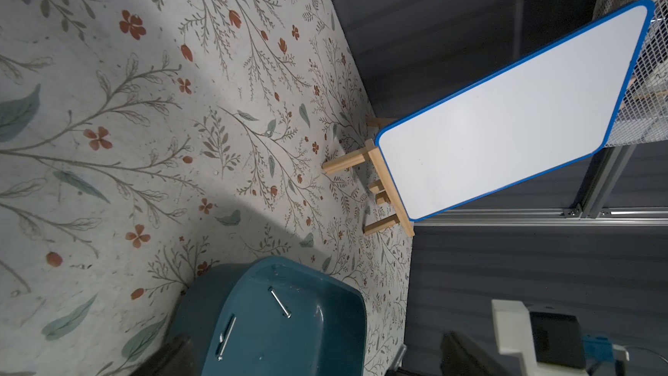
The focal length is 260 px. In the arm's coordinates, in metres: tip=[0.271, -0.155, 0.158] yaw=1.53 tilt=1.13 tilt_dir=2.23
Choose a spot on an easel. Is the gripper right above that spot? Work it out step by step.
Easel: at (381, 188)
Where the gripper would land: (131, 299)
Offset right in the image: about 0.310 m
Offset up in the image: about 0.114 m
Image right, in the arm's axes = (cos(yaw), sin(yaw)) = (cos(1.53), sin(1.53)) = (0.041, 0.999)
Image up, in the arm's axes = (-sin(yaw), cos(yaw)) = (-0.999, 0.041)
Move = offset right * image right + offset up * image up = 0.310 * (0.041, 0.999) + 0.114 * (-0.999, 0.041) = (-0.101, 0.314) m
Goal = tip + move = (0.271, -0.155) + (-0.101, 0.314) = (0.170, 0.159) m
Distance to move = sqrt((-0.101)^2 + 0.314^2) = 0.330 m
Lined up (within 0.02 m)? 0.330 >= 0.02, so no
